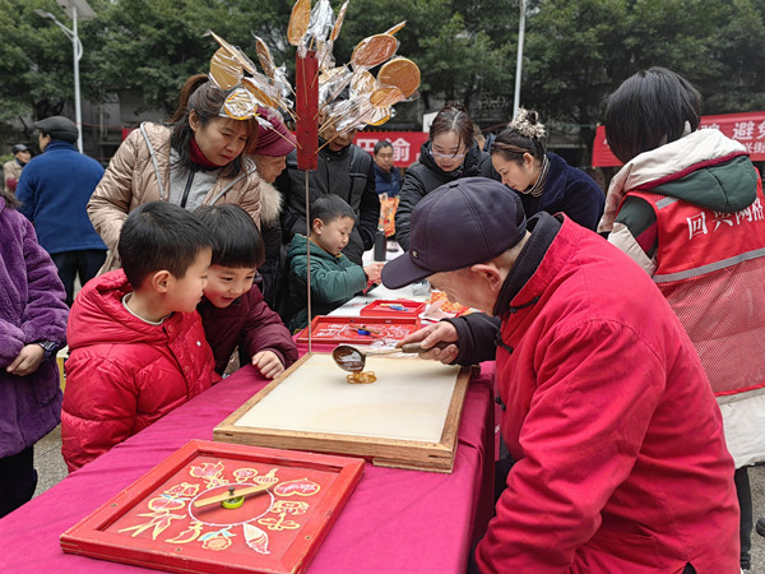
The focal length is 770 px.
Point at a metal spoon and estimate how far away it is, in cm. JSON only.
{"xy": [360, 355], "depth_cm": 172.5}
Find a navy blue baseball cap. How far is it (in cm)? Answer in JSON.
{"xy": [458, 230], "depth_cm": 133.0}
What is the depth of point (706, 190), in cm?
168.7
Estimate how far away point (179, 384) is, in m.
1.662
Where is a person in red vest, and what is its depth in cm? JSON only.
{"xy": [698, 244], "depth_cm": 171.2}
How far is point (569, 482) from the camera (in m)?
1.192
